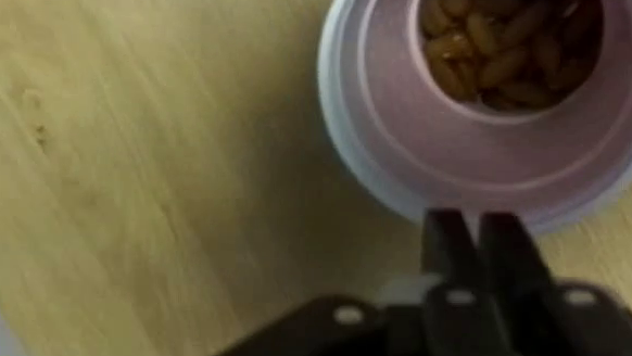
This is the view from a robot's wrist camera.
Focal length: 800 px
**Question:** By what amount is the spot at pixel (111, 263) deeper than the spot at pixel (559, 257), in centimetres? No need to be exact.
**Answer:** 7

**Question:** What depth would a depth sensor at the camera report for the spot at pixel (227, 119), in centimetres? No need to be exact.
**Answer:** 38

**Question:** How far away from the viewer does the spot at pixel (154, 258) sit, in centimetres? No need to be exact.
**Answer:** 42

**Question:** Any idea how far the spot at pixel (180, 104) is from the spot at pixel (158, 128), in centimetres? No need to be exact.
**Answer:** 2

